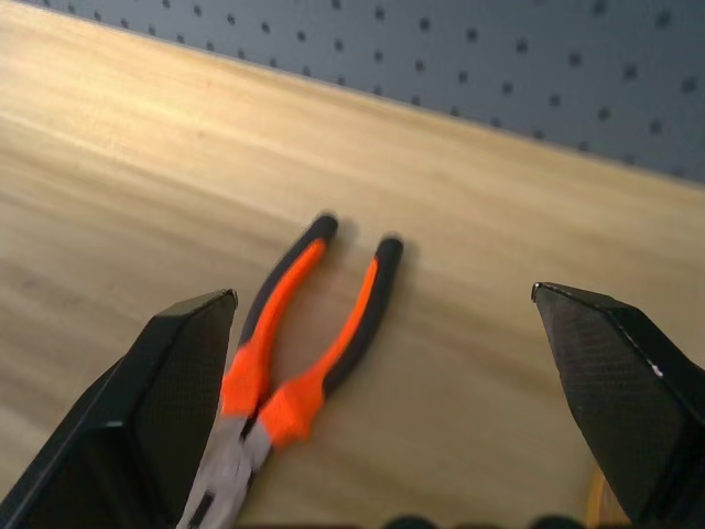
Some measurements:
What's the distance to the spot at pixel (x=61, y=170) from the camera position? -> 24.5 centimetres
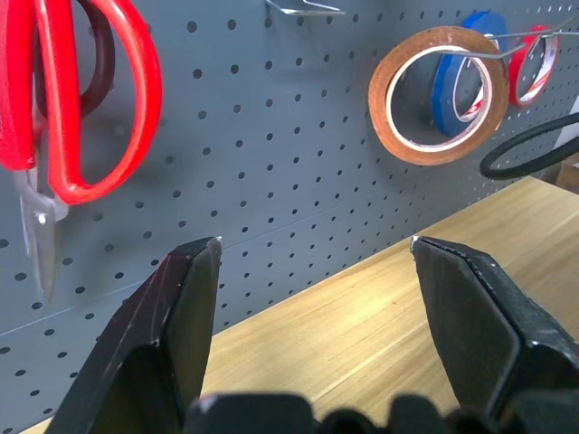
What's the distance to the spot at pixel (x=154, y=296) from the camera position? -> 7.0 centimetres
